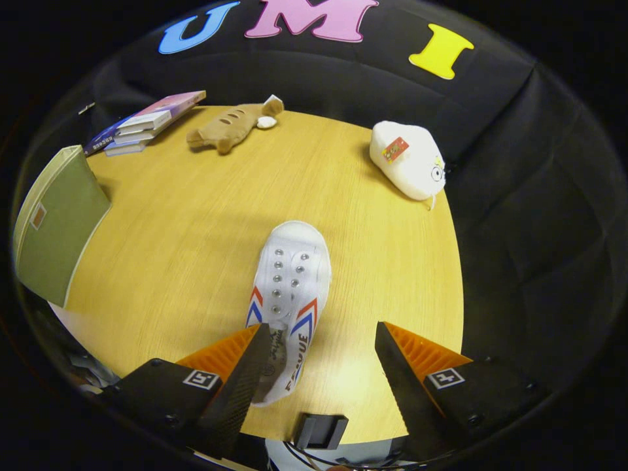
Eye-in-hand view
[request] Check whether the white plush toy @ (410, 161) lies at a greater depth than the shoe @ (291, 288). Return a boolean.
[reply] true
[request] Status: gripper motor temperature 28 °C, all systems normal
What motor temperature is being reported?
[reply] 28 °C
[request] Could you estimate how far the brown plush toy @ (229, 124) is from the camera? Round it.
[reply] approximately 36 cm
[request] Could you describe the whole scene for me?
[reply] A light wooden tabletop is seen through a fisheye lens, with a white lace-less shoe with red and blue markings near the front and a brown plush toy and a white plush toy farther back. A few stacked books and a green box-like item sit on the left. Black fabric surrounds the table, with large blue, pink and yellow letters on it, and two black and orange gripper fingers reach in from the bottom.
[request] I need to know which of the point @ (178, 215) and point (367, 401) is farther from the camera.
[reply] the point @ (178, 215)
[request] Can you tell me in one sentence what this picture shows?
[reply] A wide-angle view from a gripper shows a wooden table with a white shoe, two plush toys, some books and a green box-like item on it.
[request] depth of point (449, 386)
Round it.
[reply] approximately 5 cm
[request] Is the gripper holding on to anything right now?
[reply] No, it doesn't appear to be.
